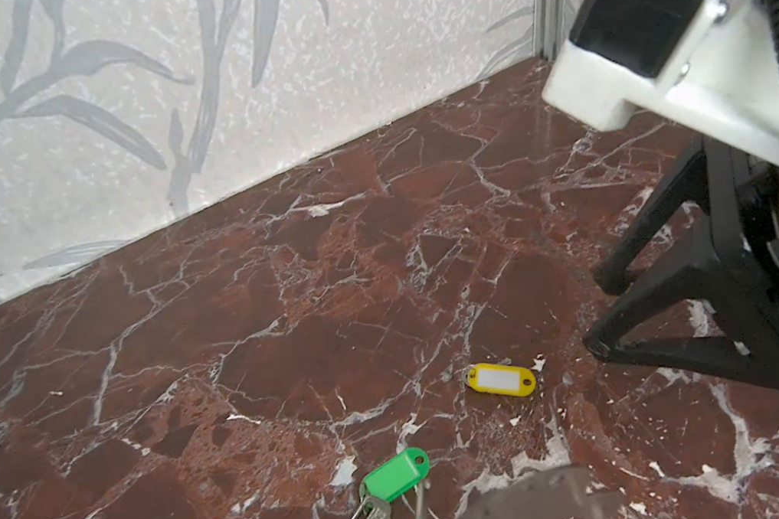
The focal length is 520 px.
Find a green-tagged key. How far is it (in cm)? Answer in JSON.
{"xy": [397, 477], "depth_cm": 33.3}
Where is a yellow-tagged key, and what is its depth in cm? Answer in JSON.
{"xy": [489, 377], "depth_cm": 37.9}
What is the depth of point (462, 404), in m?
0.370
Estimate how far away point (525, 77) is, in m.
0.751
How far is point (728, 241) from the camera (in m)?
0.169
